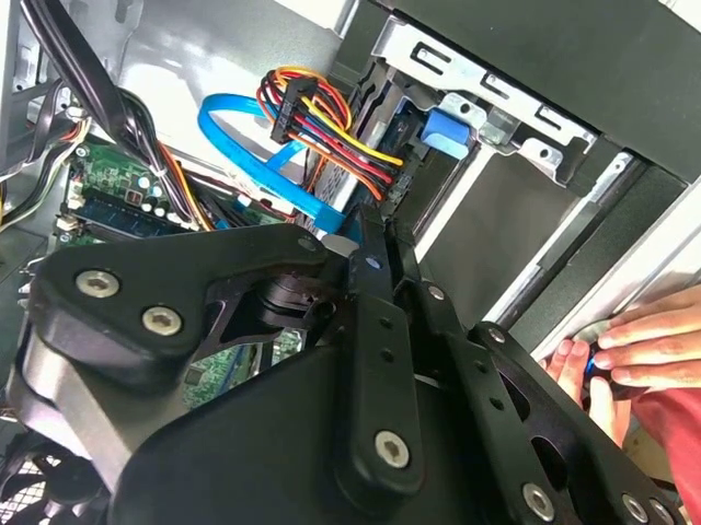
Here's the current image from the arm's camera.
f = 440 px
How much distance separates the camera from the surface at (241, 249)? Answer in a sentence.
Relative to the camera, the surface at (241, 249) sits at a depth of 3.7 inches.
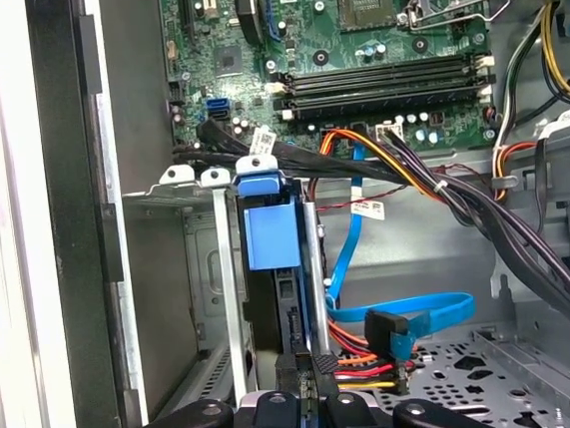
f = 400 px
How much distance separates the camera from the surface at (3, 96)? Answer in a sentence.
Relative to the camera, the surface at (3, 96) sits at a depth of 13.4 inches.
